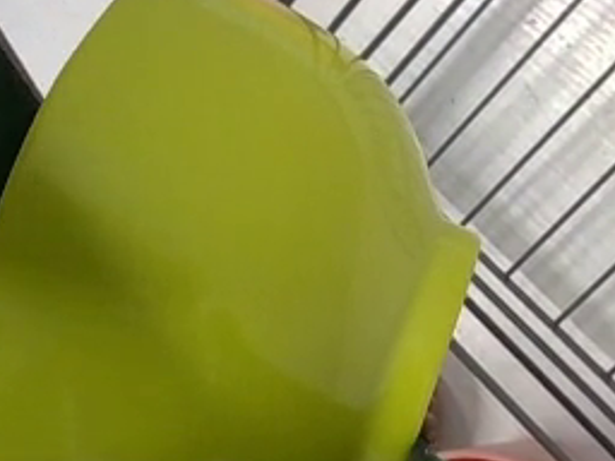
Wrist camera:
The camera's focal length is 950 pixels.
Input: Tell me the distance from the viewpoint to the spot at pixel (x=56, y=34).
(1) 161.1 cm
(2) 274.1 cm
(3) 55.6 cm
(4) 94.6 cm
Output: 3
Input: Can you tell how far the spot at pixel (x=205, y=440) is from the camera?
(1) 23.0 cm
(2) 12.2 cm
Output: 2
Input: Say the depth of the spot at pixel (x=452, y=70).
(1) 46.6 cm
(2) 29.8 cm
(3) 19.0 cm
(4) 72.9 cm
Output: 1
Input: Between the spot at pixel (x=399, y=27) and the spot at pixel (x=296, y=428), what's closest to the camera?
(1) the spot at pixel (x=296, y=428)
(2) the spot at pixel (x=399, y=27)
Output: 1
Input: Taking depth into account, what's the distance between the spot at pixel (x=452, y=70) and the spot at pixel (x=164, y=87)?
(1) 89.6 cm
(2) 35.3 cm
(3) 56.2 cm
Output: 2
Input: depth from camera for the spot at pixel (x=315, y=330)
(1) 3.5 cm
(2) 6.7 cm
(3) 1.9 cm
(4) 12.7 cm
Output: 4
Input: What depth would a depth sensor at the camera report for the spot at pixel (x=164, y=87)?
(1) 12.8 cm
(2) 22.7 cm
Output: 1
